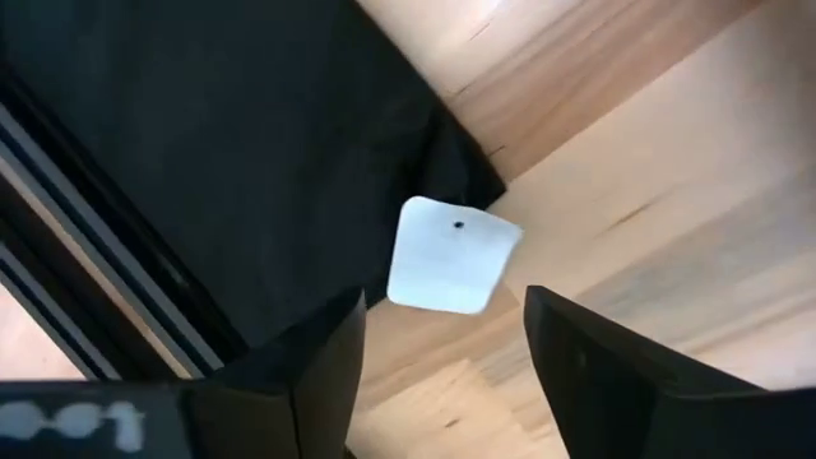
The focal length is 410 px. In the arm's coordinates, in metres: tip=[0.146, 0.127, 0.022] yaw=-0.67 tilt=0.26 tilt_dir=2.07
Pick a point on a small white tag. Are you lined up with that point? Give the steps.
Small white tag: at (449, 256)
Going straight down, the gripper lands at: (463, 269)
Offset right in the image ≈ -0.005 m
Offset up in the image ≈ 0.004 m
Image right, in the arm's axes = (cos(yaw), sin(yaw)) = (cos(-0.67), sin(-0.67)) = (0.784, -0.621)
Image up, in the arm's axes = (-sin(yaw), cos(yaw)) = (0.621, 0.784)
Move = offset right × image right + offset up × image up = -0.005 × (0.784, -0.621) + 0.004 × (0.621, 0.784) = (-0.001, 0.006) m
New position = tip + move = (0.146, 0.127) + (-0.001, 0.006) = (0.145, 0.133) m
Distance to move = √((-0.001)² + 0.006²) = 0.006 m
Lined up (within 0.02 m)? 0.006 < 0.02, so yes
